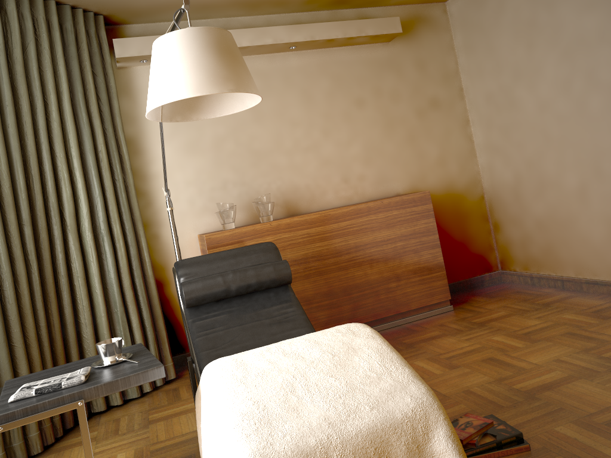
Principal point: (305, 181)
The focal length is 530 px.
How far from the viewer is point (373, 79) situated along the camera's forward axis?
4.34 metres

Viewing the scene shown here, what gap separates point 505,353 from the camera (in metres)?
2.77

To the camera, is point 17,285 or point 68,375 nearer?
point 68,375

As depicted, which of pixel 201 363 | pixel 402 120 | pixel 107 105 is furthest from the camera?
pixel 402 120

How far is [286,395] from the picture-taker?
1.53 metres

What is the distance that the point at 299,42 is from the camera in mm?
3938

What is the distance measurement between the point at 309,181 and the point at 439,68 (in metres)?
1.55

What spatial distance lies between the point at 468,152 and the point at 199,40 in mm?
3202

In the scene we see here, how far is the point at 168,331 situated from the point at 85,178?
1.22 m

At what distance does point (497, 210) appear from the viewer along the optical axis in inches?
175

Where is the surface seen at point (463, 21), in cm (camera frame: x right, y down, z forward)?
(133, -135, 443)

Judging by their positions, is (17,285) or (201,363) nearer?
(201,363)

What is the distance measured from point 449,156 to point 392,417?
10.8 feet

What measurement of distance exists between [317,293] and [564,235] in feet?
6.00

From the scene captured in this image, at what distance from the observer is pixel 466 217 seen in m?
4.48

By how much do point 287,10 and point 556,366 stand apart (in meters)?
3.03

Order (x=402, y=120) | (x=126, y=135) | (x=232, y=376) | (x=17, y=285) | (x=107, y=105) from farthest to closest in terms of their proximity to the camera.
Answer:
(x=402, y=120) → (x=126, y=135) → (x=107, y=105) → (x=17, y=285) → (x=232, y=376)

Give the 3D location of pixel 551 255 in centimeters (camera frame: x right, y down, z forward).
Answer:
(184, 55, 393)

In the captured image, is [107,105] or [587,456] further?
[107,105]

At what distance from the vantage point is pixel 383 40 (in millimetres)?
4314

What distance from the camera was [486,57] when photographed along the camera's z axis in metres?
4.24

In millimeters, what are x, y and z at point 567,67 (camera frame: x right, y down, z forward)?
(1746, -763, 3508)

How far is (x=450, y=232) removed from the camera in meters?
4.41
